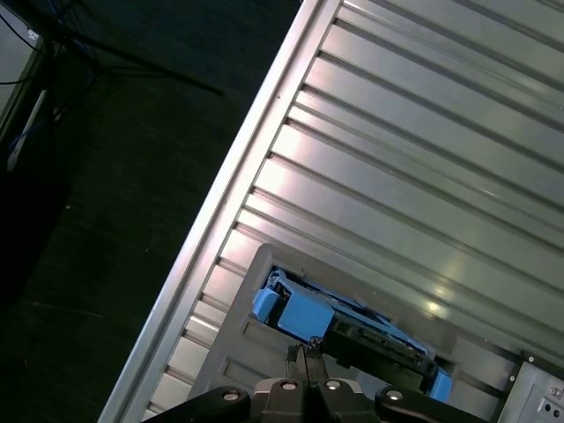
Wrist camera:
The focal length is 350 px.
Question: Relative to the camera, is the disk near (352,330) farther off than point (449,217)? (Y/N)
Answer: N

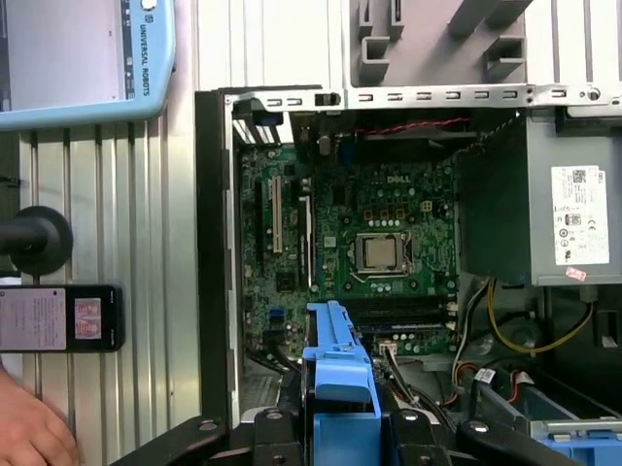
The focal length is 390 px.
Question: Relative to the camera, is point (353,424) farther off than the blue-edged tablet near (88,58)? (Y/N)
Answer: N

